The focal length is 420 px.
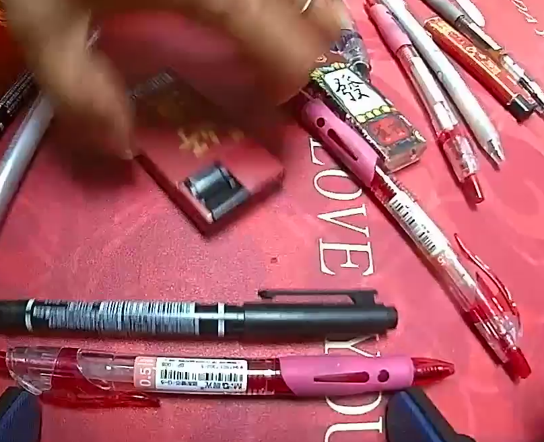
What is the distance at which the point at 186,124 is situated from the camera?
13.9 centimetres

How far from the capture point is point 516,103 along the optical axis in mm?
184

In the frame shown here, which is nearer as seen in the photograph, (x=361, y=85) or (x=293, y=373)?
(x=293, y=373)

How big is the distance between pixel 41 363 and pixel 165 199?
0.219 ft

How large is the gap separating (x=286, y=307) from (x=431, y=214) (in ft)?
0.230

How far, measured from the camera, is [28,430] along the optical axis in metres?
0.085

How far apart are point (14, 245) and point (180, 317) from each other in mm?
65

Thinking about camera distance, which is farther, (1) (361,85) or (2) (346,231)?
(1) (361,85)

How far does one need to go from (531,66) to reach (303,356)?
9.81 inches

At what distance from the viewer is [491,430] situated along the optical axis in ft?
0.363

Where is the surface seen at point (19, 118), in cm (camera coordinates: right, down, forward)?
(-10.4, -4.7, 14.8)

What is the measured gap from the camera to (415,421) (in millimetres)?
92

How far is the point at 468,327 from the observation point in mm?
128

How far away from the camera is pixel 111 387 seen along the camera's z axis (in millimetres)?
100

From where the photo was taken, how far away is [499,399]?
0.116 m

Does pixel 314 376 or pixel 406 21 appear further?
pixel 406 21

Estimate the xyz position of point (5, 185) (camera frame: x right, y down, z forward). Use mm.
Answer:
(-93, -15, 124)
